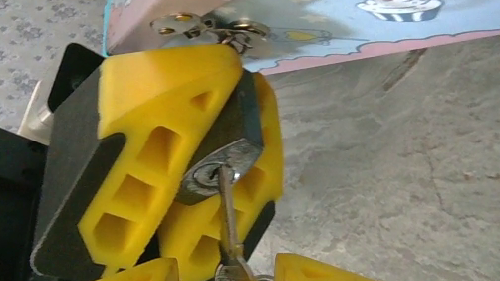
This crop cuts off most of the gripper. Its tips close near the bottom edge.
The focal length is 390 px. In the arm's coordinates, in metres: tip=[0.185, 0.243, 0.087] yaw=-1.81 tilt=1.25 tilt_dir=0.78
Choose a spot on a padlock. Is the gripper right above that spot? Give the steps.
Padlock: pixel (220, 160)
Where the gripper would land: (444, 246)
Offset right in the image ≈ -0.002 m
Offset up in the image ≈ 0.027 m
Image right, in the arm's axes = (cos(yaw), sin(yaw)) = (cos(-1.81), sin(-1.81)) = (-0.237, -0.972)
Image up, in the arm's axes = (-sin(yaw), cos(yaw)) = (0.972, -0.237)
Move = offset right × image right + offset up × image up = -0.002 × (-0.237, -0.972) + 0.027 × (0.972, -0.237) = (0.027, -0.004) m
New position = tip + move = (0.185, 0.243) + (0.027, -0.004) = (0.212, 0.239) m
Length of the move = √(0.027² + (-0.004)²) = 0.027 m
Lined up (within 0.02 m)? 0.027 ≥ 0.02, so no
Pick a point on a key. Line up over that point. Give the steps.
Key: pixel (228, 218)
Where the gripper would land: (444, 246)
Offset right in the image ≈ -0.005 m
Offset up in the image ≈ 0.013 m
Image right, in the arm's axes = (cos(yaw), sin(yaw)) = (cos(-1.81), sin(-1.81)) = (-0.237, -0.972)
Image up, in the arm's axes = (-sin(yaw), cos(yaw)) = (0.972, -0.237)
Move = offset right × image right + offset up × image up = -0.005 × (-0.237, -0.972) + 0.013 × (0.972, -0.237) = (0.014, 0.002) m
New position = tip + move = (0.185, 0.243) + (0.014, 0.002) = (0.199, 0.245) m
Length of the move = √(0.014² + 0.002²) = 0.014 m
Lined up before moving (within 0.02 m)? 0.014 < 0.02, so yes
